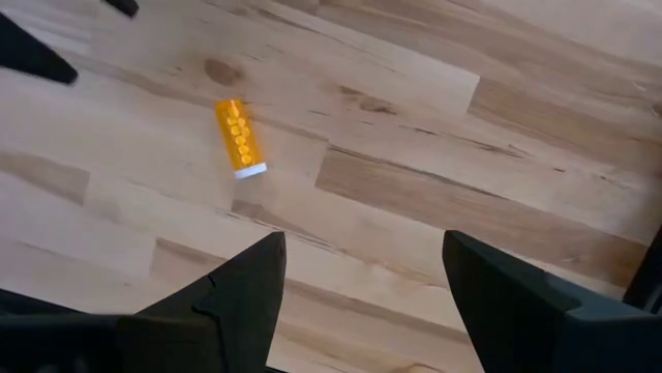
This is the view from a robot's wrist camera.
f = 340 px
With 0.09 metres more along my pointing direction, would I still be short of the orange vial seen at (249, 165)? (Y/N)
=> Y
how much left or right till im lined up with the orange vial
=> left 0.081 metres
